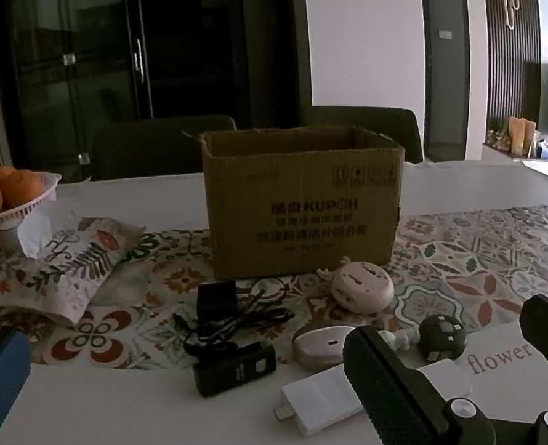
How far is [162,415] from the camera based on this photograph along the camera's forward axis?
26.7cm

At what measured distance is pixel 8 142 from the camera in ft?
4.994

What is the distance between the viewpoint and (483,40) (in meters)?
2.424

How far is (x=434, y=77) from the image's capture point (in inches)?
135.71

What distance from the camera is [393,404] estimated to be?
83mm

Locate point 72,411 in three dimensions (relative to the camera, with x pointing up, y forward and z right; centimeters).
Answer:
(-16.2, 25.6, -16.1)

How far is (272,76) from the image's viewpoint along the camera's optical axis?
5.772 feet

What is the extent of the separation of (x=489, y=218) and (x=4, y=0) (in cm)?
204.1

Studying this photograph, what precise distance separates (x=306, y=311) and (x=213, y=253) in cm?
12.3

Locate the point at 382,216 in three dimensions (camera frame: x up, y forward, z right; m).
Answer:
(0.007, 0.441, 0.130)

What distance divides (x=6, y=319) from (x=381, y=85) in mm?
1704

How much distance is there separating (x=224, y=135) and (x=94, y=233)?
218mm

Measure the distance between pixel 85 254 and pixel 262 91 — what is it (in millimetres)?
1548

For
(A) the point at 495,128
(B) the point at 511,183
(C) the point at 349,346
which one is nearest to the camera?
(C) the point at 349,346

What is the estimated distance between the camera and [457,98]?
9.965 feet

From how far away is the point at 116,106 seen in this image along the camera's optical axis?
1.586 m

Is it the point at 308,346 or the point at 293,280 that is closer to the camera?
the point at 308,346

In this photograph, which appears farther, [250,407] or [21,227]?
[21,227]

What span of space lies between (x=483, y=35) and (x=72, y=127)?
296.8 cm

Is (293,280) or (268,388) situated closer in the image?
(268,388)

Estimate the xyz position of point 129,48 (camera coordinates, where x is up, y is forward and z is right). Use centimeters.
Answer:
(79.0, 148.5, -61.4)

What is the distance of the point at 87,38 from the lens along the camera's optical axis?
1.424 meters

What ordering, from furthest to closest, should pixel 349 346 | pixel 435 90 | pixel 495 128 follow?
pixel 435 90
pixel 495 128
pixel 349 346
